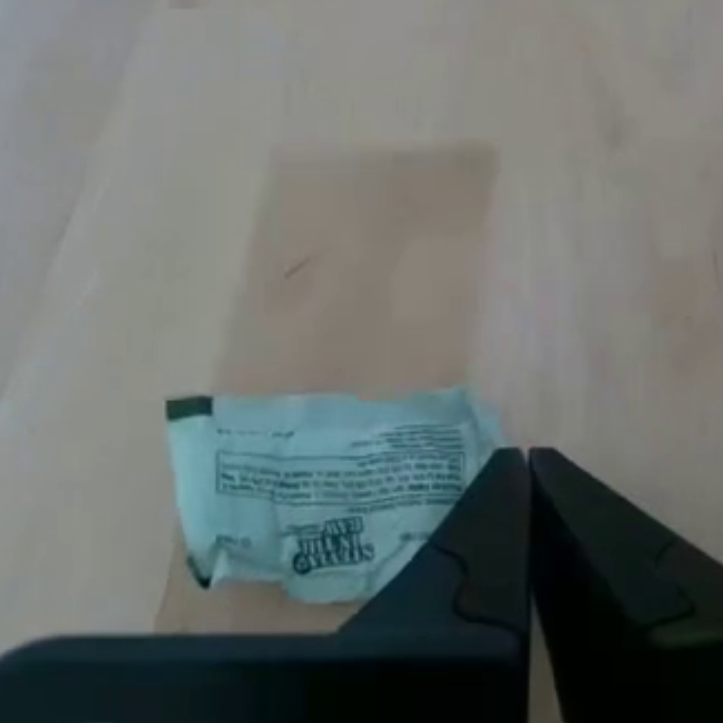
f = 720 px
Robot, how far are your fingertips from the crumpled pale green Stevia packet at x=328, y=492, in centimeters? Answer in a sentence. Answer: The distance from the fingertips to the crumpled pale green Stevia packet at x=328, y=492 is 2.9 cm.
